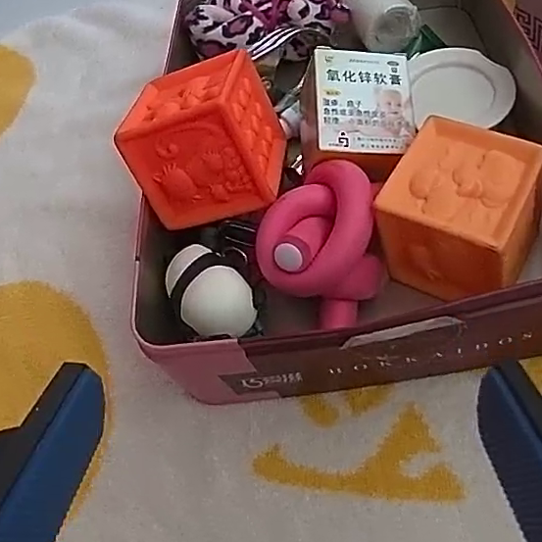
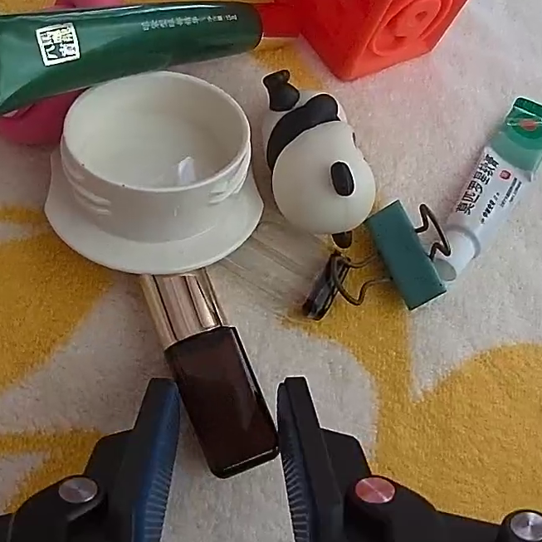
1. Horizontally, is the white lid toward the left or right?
Left
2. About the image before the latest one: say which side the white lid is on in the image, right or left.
Right
